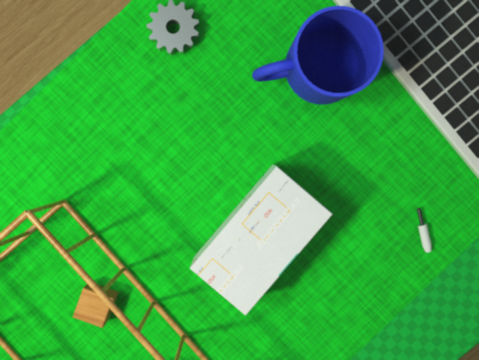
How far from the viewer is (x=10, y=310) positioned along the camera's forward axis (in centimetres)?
71.0

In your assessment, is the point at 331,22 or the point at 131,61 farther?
the point at 131,61

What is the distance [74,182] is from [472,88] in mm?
420

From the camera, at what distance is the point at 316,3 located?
2.280ft

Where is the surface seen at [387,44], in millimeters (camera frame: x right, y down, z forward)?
(149, -136, 680)

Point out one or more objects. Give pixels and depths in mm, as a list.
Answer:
- mug [329, 56]: 694 mm
- gear [169, 19]: 675 mm

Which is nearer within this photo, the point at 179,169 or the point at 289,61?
the point at 289,61

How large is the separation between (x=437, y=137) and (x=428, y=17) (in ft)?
0.402

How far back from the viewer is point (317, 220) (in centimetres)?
63.3

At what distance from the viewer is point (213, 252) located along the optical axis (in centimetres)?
63.4

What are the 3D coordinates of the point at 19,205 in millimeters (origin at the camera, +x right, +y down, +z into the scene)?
(-231, 26, 705)

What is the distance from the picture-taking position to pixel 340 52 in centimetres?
69.3

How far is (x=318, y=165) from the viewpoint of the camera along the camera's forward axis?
0.703 metres

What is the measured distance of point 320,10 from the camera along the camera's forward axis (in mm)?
584

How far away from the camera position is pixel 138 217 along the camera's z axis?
0.705m

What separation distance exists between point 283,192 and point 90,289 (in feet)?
0.723

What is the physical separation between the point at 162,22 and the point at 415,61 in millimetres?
258

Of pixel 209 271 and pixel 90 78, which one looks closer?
pixel 209 271
